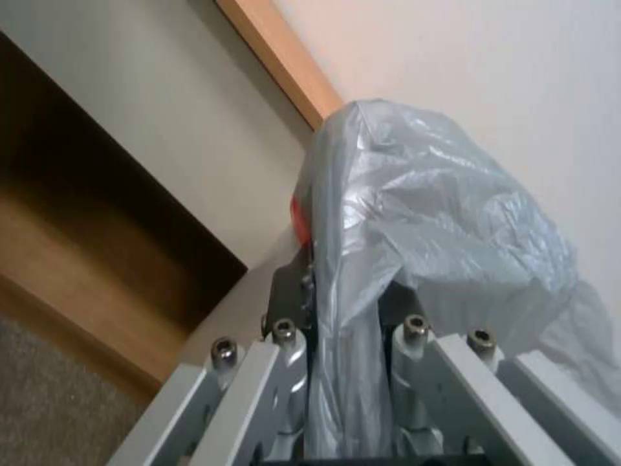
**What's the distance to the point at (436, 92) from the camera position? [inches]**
18.8 inches

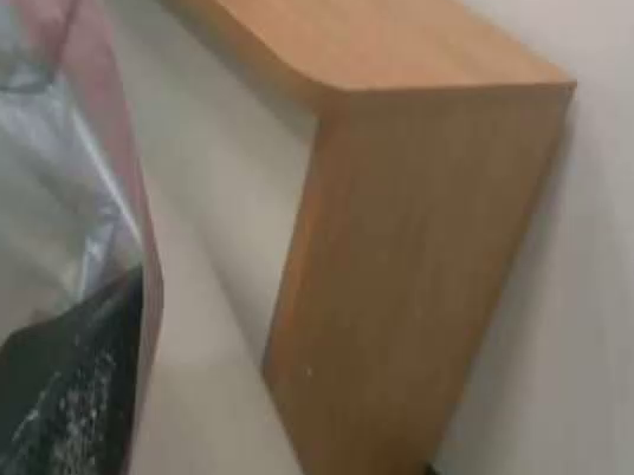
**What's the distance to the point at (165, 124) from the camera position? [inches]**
16.6 inches

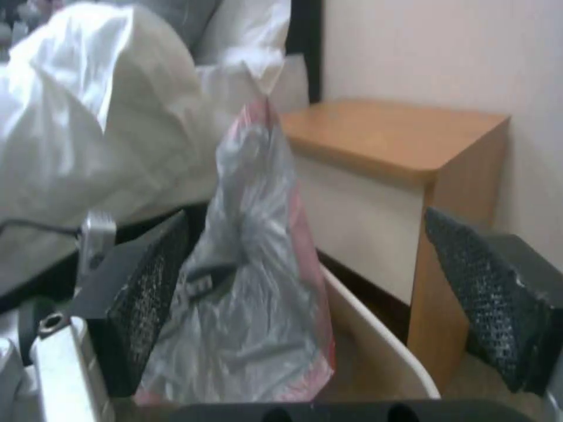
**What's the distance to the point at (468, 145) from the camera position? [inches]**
16.3 inches

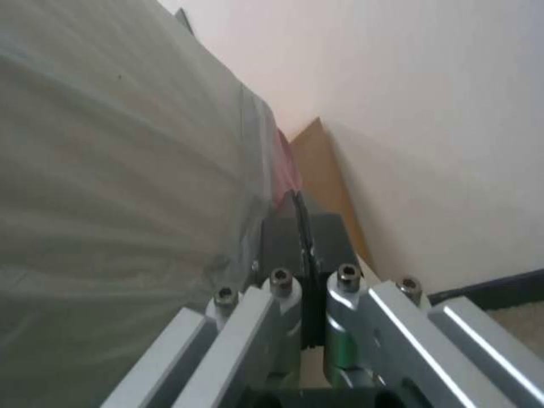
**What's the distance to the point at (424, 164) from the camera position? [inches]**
21.4 inches

